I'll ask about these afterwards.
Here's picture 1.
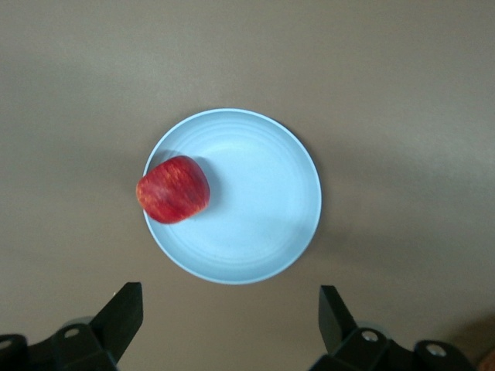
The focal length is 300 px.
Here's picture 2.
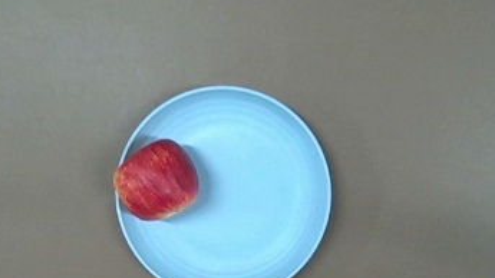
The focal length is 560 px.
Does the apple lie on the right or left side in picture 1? left
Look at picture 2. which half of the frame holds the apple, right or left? left
